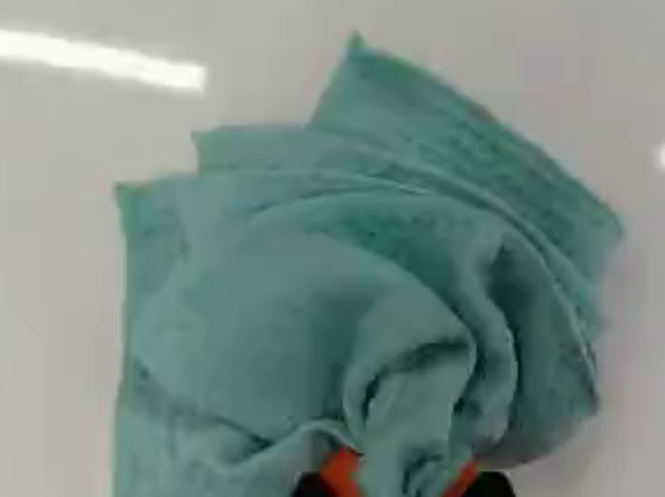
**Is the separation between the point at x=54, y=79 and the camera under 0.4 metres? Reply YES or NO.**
YES

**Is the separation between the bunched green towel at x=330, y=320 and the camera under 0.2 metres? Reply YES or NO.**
YES

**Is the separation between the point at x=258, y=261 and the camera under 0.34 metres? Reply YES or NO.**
YES

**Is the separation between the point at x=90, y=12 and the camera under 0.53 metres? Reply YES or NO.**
YES

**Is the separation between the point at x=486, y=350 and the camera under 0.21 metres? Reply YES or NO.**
YES

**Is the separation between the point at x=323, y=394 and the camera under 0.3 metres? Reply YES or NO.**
YES

